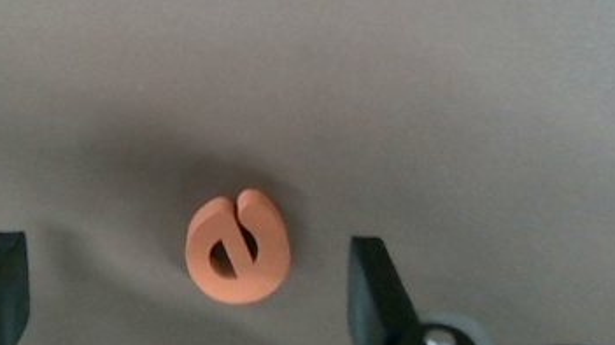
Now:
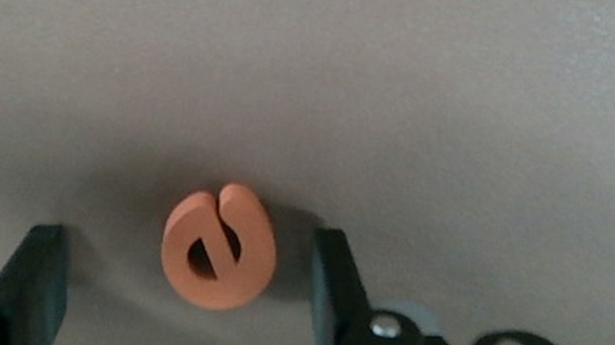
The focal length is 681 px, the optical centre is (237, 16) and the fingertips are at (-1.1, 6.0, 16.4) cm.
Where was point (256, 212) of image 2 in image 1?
[272, 216]
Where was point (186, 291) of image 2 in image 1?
[208, 288]
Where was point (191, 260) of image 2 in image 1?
[212, 259]
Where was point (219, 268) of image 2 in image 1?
[238, 267]
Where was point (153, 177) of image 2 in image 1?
[169, 161]
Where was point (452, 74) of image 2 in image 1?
[459, 62]
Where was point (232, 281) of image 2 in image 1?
[251, 278]
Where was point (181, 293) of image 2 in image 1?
[203, 289]
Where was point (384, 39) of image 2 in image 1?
[391, 30]
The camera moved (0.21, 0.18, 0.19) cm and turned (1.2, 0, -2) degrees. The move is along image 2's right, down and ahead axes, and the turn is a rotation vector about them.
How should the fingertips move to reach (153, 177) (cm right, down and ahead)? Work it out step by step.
In image 1: (169, 161)
Lens distortion: small
Without the rotation = (169, 161) rotated by (-1.2, 0, 2) degrees = (163, 173)
Disparity in x = 163 - 153 = 10 px
Pixels from centre = 163 - 237 = -74 px
Depth = (focal length * move right - pixels from centre * move ahead) / disparity = (681 * 0.21 - (-74) * 0.19) / 10 = (143.01 - (-14.06)) / 10 = 157.07 / 10 = 15.7 cm
Right of the camera = (x - centre x) * depth / focal length = (153 - 237) * 15.7 / 681 = -1.9 cm
Down from the camera = (y - centre y) * depth / focal length = (177 - 16) * 15.7 / 681 = 3.7 cm
Offset = (right, down, depth) - fingertips = (-1.9, 3.7, 15.7) - (-1.1, 6.0, 16.4) = (-0.8, -2.3, -0.7) cm
Would closing now pinch that exact spot? no
